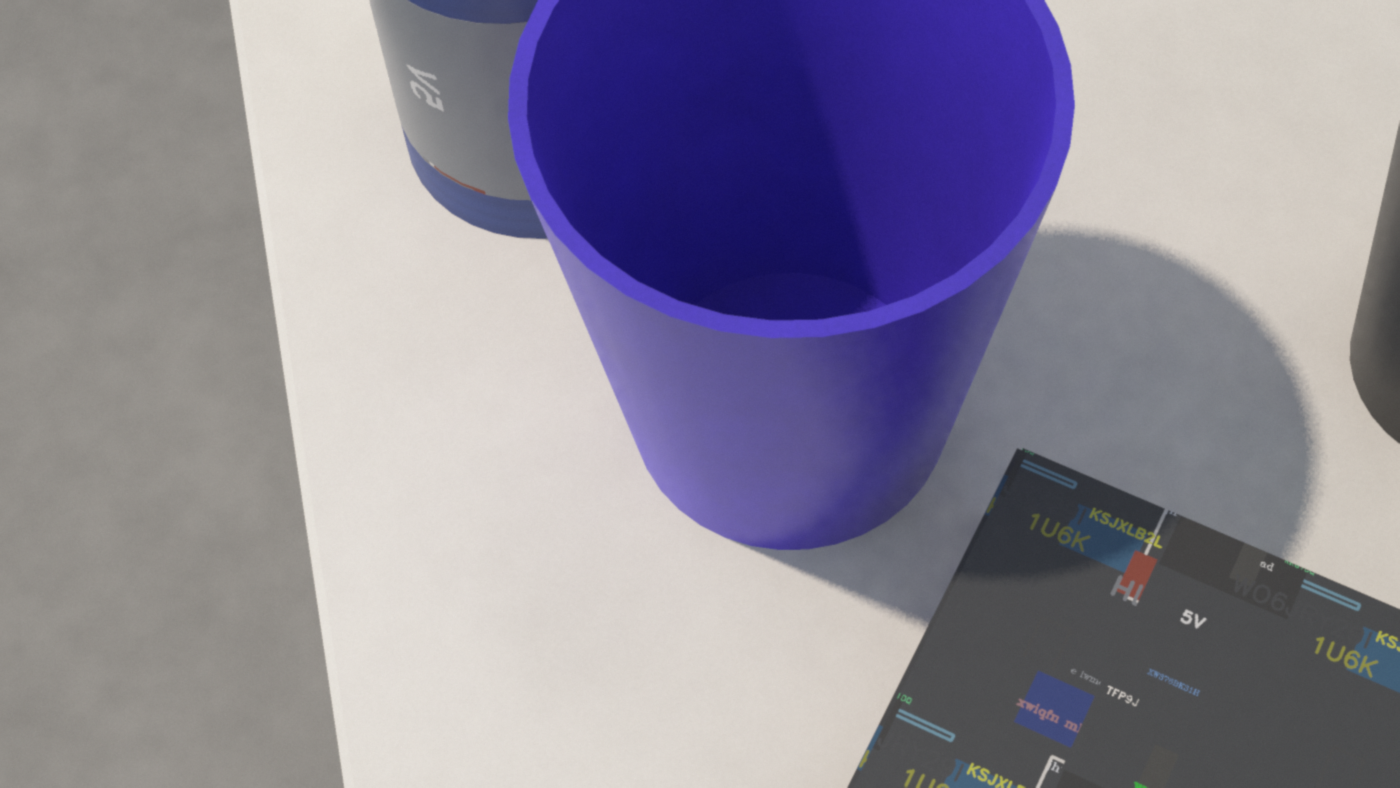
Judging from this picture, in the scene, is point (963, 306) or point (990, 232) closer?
point (963, 306)

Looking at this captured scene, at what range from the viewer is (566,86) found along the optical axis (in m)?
0.399

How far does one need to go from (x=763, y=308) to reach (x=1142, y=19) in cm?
11.2

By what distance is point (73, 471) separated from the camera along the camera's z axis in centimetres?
115.0

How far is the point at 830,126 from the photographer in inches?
17.49

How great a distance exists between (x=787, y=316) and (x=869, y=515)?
5.1cm

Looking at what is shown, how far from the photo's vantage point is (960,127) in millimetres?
421

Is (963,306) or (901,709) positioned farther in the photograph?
(901,709)

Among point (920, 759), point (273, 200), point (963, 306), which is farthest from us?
point (273, 200)

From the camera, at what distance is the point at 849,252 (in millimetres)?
472

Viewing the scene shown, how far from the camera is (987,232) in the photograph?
0.422 metres

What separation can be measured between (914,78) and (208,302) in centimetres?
82.2

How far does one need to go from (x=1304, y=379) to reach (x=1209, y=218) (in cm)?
4.1

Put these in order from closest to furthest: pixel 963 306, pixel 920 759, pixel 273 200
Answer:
pixel 963 306 < pixel 920 759 < pixel 273 200

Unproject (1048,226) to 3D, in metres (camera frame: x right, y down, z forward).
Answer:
(0.073, -0.035, 0.490)

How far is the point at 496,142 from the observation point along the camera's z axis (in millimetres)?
462

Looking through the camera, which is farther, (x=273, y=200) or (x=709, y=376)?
(x=273, y=200)

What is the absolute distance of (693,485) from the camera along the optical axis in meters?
0.437

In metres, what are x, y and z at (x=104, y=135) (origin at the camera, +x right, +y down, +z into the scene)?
(-0.315, -0.137, 1.244)

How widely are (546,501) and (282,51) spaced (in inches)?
4.99

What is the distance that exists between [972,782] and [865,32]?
0.438 ft

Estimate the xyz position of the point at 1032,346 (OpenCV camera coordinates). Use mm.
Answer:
(67, -10, 477)

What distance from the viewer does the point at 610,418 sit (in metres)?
0.472
